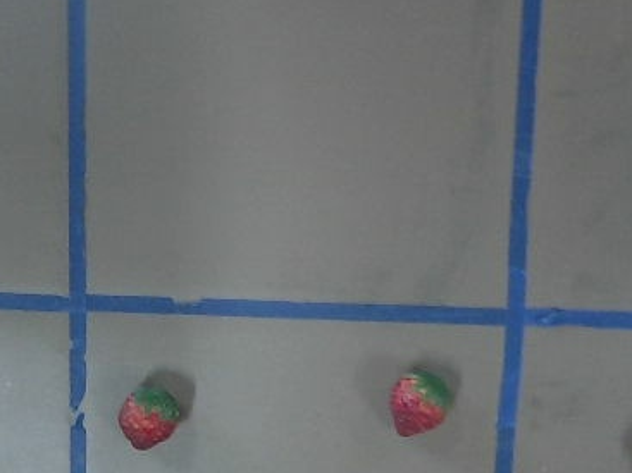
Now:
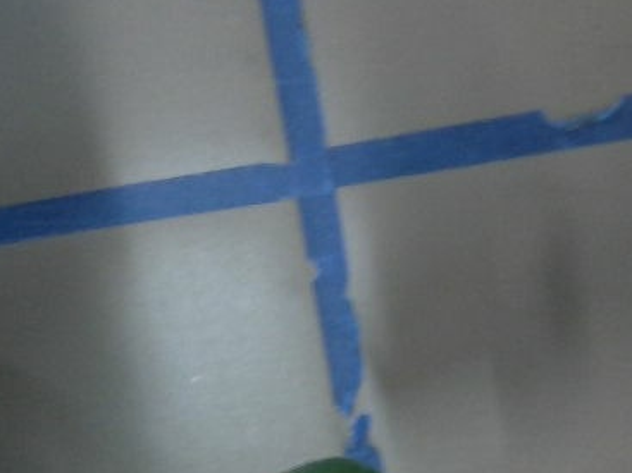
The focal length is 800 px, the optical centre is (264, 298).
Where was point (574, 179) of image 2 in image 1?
[180, 326]
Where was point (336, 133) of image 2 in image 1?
[91, 288]
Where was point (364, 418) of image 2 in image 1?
[82, 413]
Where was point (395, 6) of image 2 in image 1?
[120, 244]
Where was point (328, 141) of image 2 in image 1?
[86, 291]
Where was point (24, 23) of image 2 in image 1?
out of view
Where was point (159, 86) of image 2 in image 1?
[18, 254]
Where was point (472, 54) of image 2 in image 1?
[147, 269]
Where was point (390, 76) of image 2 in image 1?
[114, 271]
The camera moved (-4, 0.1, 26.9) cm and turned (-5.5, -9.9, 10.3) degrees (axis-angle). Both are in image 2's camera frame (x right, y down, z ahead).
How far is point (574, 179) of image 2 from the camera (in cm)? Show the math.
Match in image 1: (180, 326)
Lens distortion: small
Corrected for the turn = (180, 326) rotated by (5.5, 9.9, -10.3) degrees = (317, 252)
Disparity in x = 317 - 574 = -257 px
Pixels from centre = 317 - 264 = 53 px
Depth = (focal length × move right - pixels from centre × move ahead) / disparity = (800 × (-4) - 53 × 26.9) / (-257) = (-3200 - 1425.7) / (-257) = -4625.7 / (-257) = 18.0 cm
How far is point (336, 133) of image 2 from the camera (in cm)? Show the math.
Match in image 1: (91, 288)
Lens distortion: small
Corrected for the turn = (91, 288) rotated by (5.5, 9.9, -10.3) degrees = (225, 231)
Disparity in x = 225 - 336 = -111 px
Pixels from centre = 225 - 264 = -39 px
Depth = (focal length × move right - pixels from centre × move ahead) / disparity = (800 × (-4) - (-39) × 26.9) / (-111) = (-3200 - (-1049.1)) / (-111) = -2150.9 / (-111) = 19.4 cm
